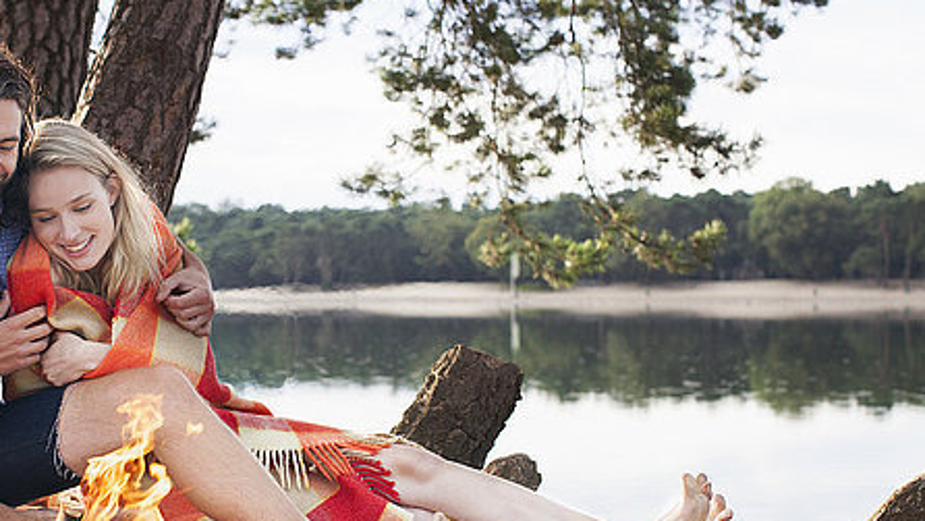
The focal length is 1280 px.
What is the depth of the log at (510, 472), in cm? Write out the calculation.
Endpoints: (488, 463), (542, 483)
Actual span ≈ 28.2 cm
Apparent span = √((542 − 488)² + (483 − 463)²) = 58 px
Distance = focal length × actual span / apparent span = 1280 × 28.2 / 58 = 622.3 cm
